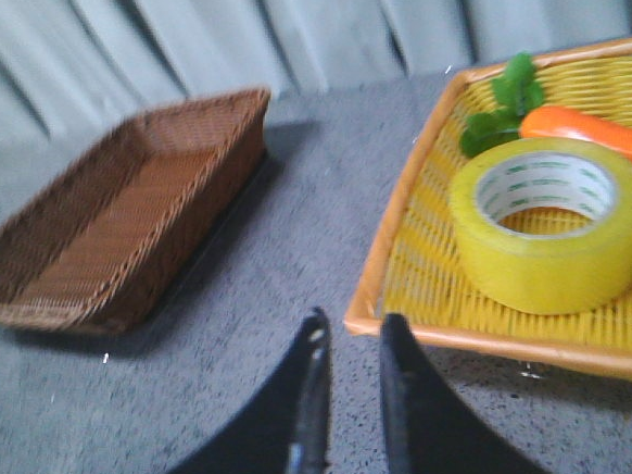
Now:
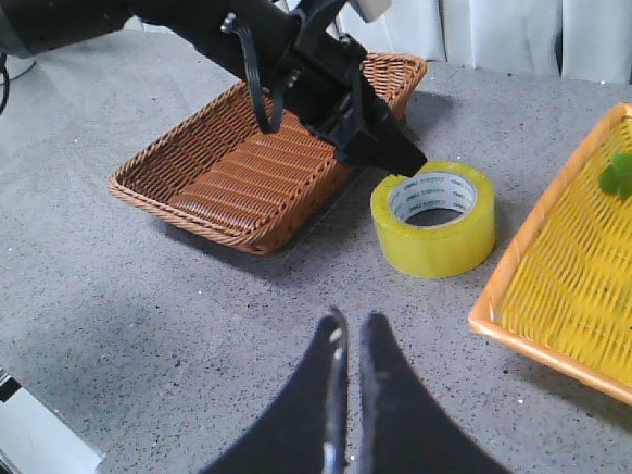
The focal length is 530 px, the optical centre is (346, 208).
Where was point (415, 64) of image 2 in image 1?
[257, 95]
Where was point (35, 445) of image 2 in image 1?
out of view
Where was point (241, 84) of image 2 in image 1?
[78, 161]
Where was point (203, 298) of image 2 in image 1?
[57, 402]
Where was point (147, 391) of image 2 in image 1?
out of view
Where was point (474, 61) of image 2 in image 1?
[325, 84]
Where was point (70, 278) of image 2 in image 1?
out of view
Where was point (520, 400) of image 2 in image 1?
hidden
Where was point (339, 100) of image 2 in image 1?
moved
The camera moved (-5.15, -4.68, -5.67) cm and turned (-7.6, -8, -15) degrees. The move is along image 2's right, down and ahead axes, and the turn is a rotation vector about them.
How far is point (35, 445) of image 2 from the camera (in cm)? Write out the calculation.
Same point in image 1: out of view, so can't triangulate
Depth ≈ 43.5 cm
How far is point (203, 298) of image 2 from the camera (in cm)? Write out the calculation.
Same point in image 1: (57, 402)
Lens distortion: small
With the camera's turn undone = (57, 402) rotated by (7.6, 8, 15) degrees = (126, 253)
Parallax in x = 126 − 203 = -77 px
Pixels from centre = 126 − 346 = -220 px
Depth = (focal length × move right − pixels from centre × move ahead) ÷ parallax = (530 × (-5.15) − (-220) × (-5.67)) ÷ (-77) = (-2729.5 − 1247.4) ÷ (-77) = -3976.9 ÷ (-77) = 51.6 cm
